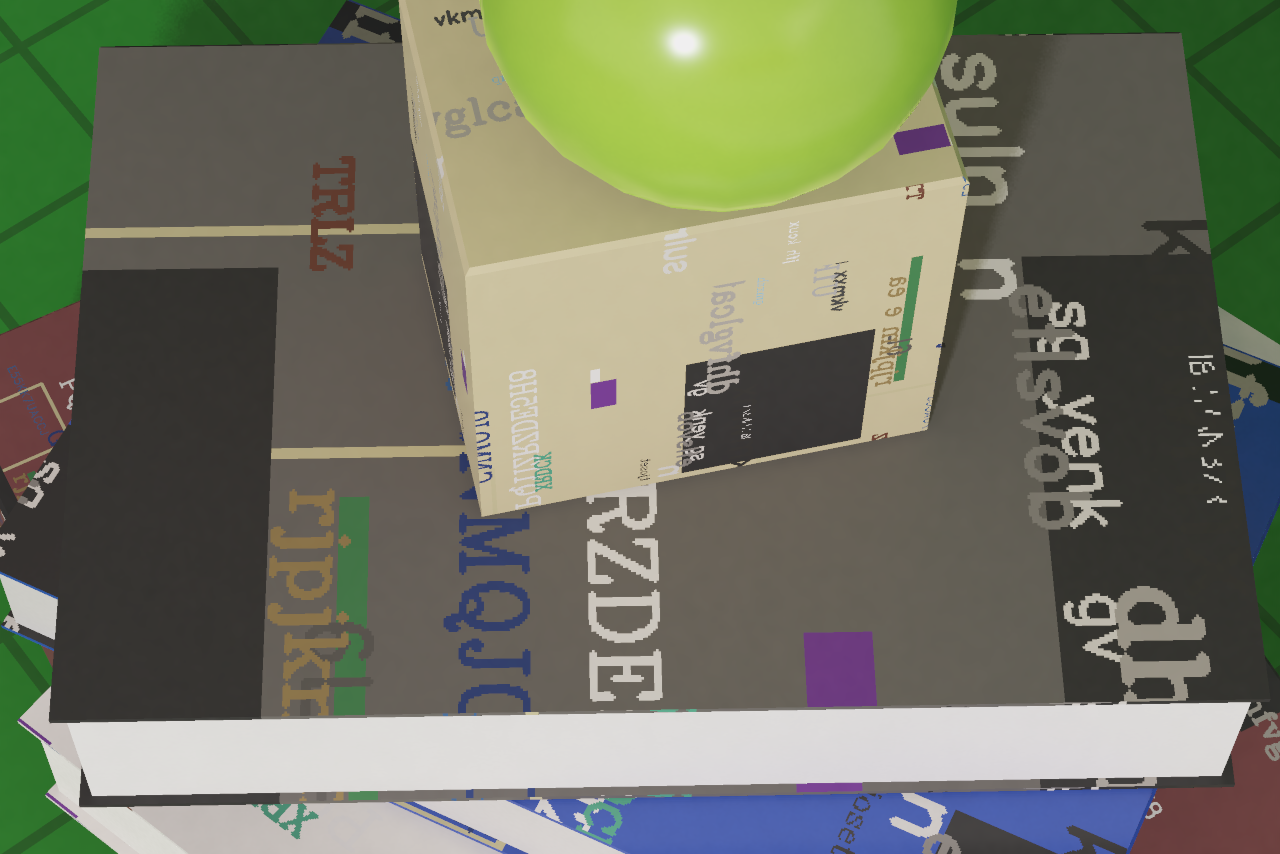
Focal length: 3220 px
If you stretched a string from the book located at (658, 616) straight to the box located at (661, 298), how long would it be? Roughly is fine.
58mm
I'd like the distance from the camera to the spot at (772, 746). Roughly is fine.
490mm
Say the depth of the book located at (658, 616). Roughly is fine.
482mm
